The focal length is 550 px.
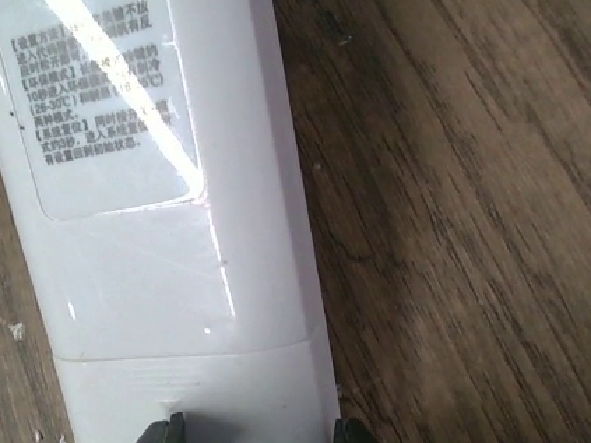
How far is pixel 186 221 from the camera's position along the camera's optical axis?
8.4cm

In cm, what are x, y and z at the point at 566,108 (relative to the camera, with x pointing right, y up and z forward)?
(5.2, 2.2, 10.8)

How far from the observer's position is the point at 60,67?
85 mm

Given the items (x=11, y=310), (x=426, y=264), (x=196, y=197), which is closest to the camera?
(x=196, y=197)

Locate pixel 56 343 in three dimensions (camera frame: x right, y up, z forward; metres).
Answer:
(-0.044, -0.022, 0.097)

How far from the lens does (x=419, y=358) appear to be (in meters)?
0.107

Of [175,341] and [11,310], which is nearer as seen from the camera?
[175,341]

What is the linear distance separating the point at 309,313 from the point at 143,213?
0.031 meters

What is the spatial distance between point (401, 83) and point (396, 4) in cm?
1.8

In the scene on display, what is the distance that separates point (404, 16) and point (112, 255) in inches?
3.14

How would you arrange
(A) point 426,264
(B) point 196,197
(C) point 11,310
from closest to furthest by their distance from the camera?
(B) point 196,197, (A) point 426,264, (C) point 11,310

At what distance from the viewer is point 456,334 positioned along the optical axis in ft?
0.348

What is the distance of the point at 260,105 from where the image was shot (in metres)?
0.083

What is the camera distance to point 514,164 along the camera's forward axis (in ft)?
0.357

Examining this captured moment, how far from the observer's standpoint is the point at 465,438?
102 millimetres

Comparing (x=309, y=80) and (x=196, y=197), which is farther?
(x=309, y=80)

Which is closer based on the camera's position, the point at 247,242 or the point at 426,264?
the point at 247,242

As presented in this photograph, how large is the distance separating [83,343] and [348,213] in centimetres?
5.9

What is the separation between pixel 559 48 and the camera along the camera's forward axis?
0.110m

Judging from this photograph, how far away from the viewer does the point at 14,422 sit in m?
0.131

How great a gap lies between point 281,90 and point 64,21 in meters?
0.035

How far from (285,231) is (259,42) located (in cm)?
2.9

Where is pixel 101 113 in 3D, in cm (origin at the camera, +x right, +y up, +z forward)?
(-3.0, 1.7, 8.5)
